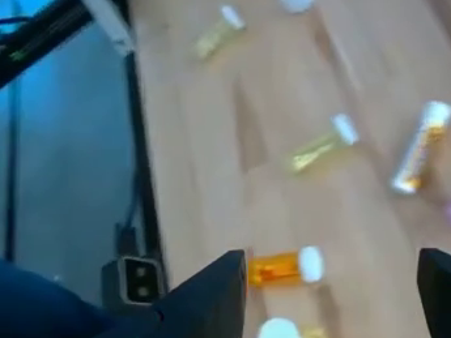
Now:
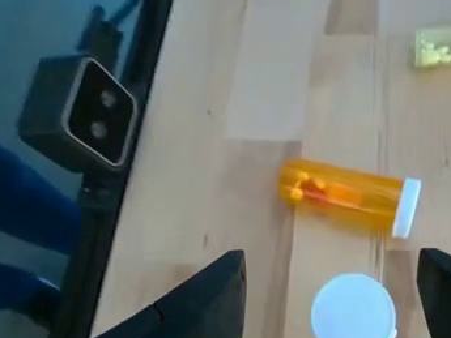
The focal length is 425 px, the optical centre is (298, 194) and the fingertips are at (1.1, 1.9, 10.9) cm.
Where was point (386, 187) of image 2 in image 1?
[296, 256]
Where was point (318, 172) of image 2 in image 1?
[264, 261]
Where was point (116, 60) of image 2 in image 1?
[138, 245]
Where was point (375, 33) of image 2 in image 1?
[269, 160]
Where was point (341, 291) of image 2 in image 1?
[281, 326]
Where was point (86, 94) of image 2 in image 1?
[130, 274]
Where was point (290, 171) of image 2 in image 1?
[250, 267]
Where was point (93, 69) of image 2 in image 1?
[129, 261]
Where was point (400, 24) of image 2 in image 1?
[282, 147]
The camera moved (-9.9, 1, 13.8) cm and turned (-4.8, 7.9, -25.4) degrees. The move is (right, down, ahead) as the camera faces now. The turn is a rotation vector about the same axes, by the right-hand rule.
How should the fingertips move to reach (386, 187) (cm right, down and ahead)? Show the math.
Match in image 1: (296, 256)
Lens distortion: small
With the camera's turn undone = (296, 256) rotated by (4.8, -7.9, 25.4) degrees = (220, 202)
Parallax in x = 220 - 386 = -166 px
Pixels from centre = 220 - 298 = -78 px
Depth = (focal length * move right - pixels from centre * move ahead) / parallax = (425 * (-9.9) - (-78) * 13.8) / (-166) = (-4207.5 - (-1076.4)) / (-166) = -3131.1 / (-166) = 18.9 cm
Right of the camera = (x - centre x) * depth / focal length = (386 - 298) * 18.9 / 425 = 3.9 cm
Down from the camera = (y - centre y) * depth / focal length = (187 - 194) * 18.9 / 425 = -0.3 cm
Offset = (right, down, depth) - fingertips = (3.9, -0.3, 18.9) - (1.1, 1.9, 10.9) = (2.8, -2.2, 8.0) cm
If I closed now, would that point be between the fingertips? no
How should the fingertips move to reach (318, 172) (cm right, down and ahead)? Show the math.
Match in image 1: (264, 261)
Lens distortion: small
With the camera's turn undone = (264, 261) rotated by (4.8, -7.9, 25.4) degrees = (188, 193)
Parallax in x = 188 - 318 = -130 px
Pixels from centre = 188 - 298 = -110 px
Depth = (focal length * move right - pixels from centre * move ahead) / parallax = (425 * (-9.9) - (-110) * 13.8) / (-130) = (-4207.5 - (-1518)) / (-130) = -2689.5 / (-130) = 20.7 cm
Right of the camera = (x - centre x) * depth / focal length = (318 - 298) * 20.7 / 425 = 1.0 cm
Down from the camera = (y - centre y) * depth / focal length = (172 - 194) * 20.7 / 425 = -1.1 cm
Offset = (right, down, depth) - fingertips = (1.0, -1.1, 20.7) - (1.1, 1.9, 10.9) = (-0.1, -3.0, 9.8) cm
If I closed now, would that point be between the fingertips? no
